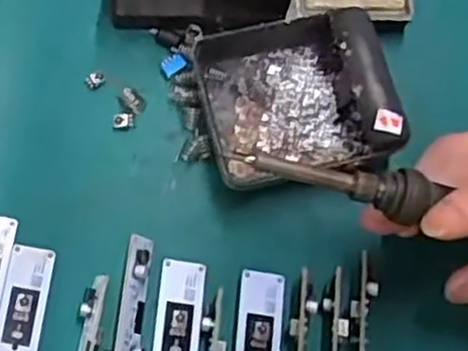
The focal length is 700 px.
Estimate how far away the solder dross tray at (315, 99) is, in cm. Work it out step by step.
Edge pixels: (204, 118), (394, 83)
True span ≈ 9.8 cm
Span in pixels = √((394 − 204)² + (118 − 83)²) = 193 px
Distance from the camera = focal length × true span ÷ span in pixels = 700 × 9.8 ÷ 193 = 35.5 cm
